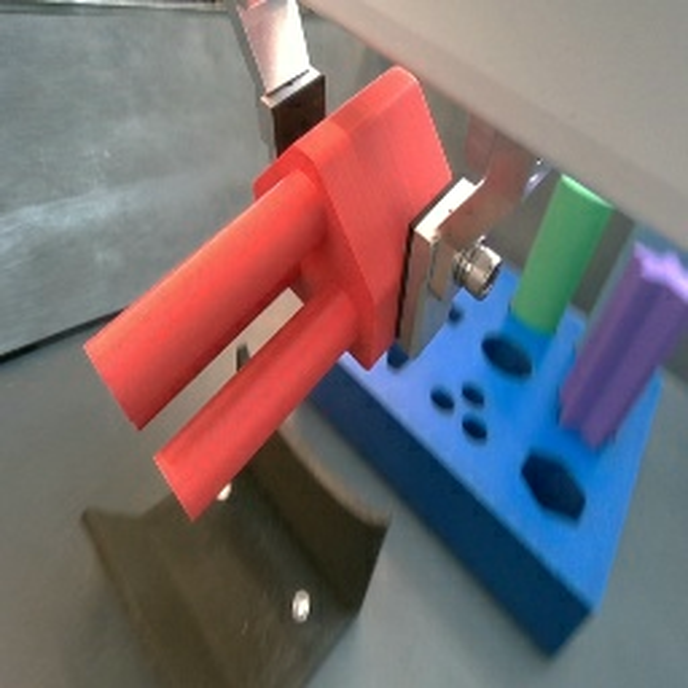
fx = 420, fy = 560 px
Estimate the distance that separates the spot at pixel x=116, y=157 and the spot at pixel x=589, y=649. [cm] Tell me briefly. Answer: Looks like 46.4 cm.
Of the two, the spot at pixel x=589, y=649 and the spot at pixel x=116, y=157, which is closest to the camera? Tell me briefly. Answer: The spot at pixel x=589, y=649.
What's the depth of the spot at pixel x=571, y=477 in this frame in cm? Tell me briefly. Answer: The camera is 28.1 cm from the spot at pixel x=571, y=477.
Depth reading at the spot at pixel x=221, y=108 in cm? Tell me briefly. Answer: About 44.8 cm.
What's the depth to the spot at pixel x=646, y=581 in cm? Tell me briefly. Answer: Roughly 30.0 cm.
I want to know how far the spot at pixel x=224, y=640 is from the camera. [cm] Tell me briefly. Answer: Roughly 22.3 cm from the viewpoint.
